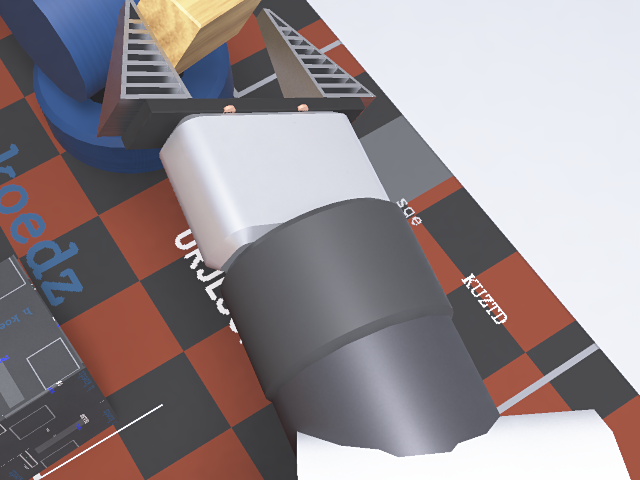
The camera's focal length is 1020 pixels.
Tell me the distance between the point at (x=509, y=422) and the point at (x=607, y=213). Use cm.

101.2 centimeters.

Tell me the distance between the point at (x=11, y=420) and the point at (x=57, y=349). Use cm.

3.7 centimeters.

Tell me the distance between the point at (x=609, y=174) and the point at (x=93, y=356). Use cm.

92.1 centimeters.

Guess how far the point at (x=57, y=349) is from the lens. Use cm.

46.3 centimeters.

